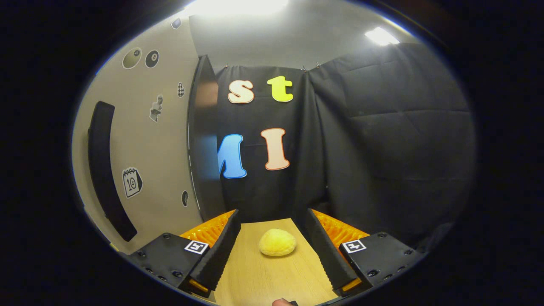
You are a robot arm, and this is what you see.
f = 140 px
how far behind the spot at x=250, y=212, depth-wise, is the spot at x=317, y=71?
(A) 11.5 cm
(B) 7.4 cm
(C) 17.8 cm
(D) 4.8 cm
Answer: (A) 11.5 cm
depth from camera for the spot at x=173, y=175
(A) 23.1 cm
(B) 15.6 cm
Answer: (A) 23.1 cm
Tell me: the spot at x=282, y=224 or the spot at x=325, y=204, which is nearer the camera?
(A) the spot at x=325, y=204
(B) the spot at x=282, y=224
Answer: (B) the spot at x=282, y=224
